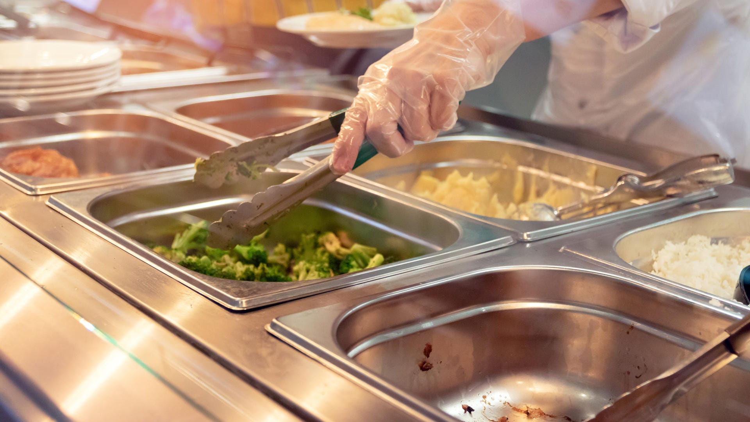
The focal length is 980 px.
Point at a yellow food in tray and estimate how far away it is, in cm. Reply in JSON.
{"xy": [488, 191], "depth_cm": 102.6}
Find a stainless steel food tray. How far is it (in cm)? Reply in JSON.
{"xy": [318, 212], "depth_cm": 91.0}
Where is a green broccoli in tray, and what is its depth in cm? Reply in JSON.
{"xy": [272, 261], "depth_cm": 87.3}
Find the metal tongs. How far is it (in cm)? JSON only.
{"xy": [643, 188], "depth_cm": 89.2}
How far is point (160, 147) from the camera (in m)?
1.07
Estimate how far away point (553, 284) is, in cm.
72.3
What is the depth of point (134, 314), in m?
0.64
